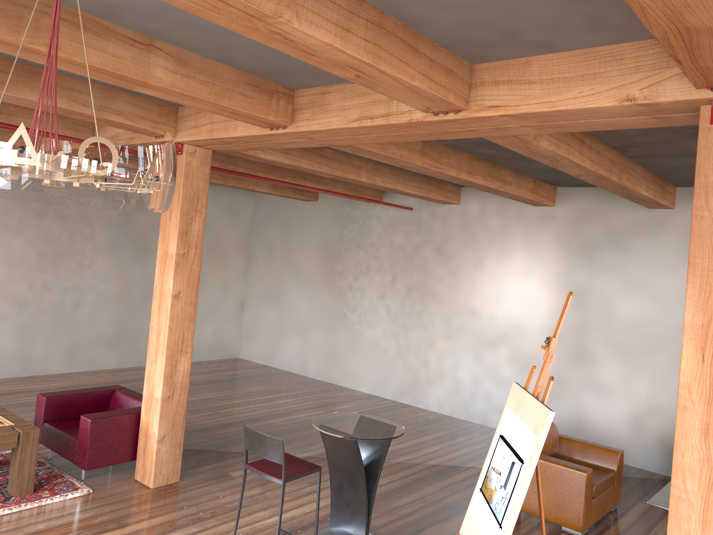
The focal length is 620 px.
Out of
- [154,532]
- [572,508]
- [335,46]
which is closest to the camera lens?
[335,46]

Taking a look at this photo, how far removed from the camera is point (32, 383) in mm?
8722

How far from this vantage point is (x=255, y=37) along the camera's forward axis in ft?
8.71

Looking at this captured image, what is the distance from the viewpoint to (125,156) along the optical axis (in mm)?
1696

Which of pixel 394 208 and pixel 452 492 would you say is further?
pixel 394 208

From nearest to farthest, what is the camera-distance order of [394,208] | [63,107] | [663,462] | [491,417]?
[63,107]
[663,462]
[491,417]
[394,208]

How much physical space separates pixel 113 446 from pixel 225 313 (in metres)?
6.34

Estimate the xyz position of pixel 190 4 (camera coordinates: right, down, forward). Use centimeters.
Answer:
(-63, -89, 236)

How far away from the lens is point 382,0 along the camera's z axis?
9.17 ft

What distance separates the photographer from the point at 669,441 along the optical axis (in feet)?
23.6

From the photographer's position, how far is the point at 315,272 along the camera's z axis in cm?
1103

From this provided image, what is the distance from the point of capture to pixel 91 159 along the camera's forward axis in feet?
5.32

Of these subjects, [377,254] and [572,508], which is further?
[377,254]

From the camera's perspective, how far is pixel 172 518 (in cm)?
493

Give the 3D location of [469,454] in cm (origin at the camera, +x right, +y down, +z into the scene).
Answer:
(134, 255, 731)

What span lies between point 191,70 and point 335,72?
1217mm

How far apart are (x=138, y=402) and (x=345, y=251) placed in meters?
5.09

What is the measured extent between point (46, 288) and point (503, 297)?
22.1 ft

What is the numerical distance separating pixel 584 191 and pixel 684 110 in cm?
524

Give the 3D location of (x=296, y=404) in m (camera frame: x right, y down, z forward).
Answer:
(-0.87, 2.39, 8.92)

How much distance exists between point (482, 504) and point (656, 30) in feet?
8.48

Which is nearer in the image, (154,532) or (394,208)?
(154,532)

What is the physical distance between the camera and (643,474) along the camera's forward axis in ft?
23.5
